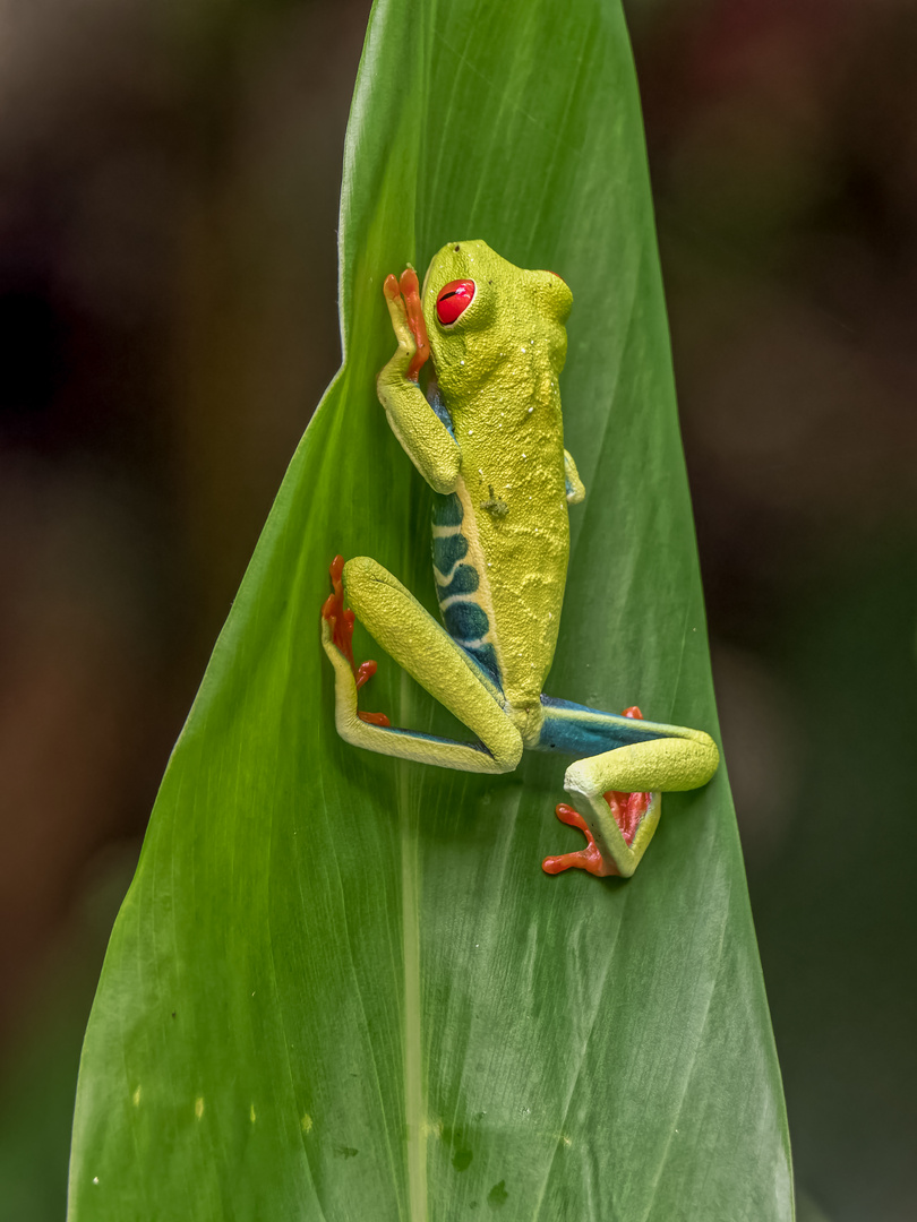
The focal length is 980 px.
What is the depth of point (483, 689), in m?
0.106
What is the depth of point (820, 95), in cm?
15.2
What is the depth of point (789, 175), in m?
0.154
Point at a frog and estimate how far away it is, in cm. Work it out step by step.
Location: (497, 562)
Edge pixels: (438, 255), (560, 870)
Size in the image = √((560 - 438)² + (870 - 255)²) = 627 px
Physical size ≈ 6.8 cm
Depth = focal length × physical size / size in the image = 980 × 6.8 / 627 = 10.6 cm
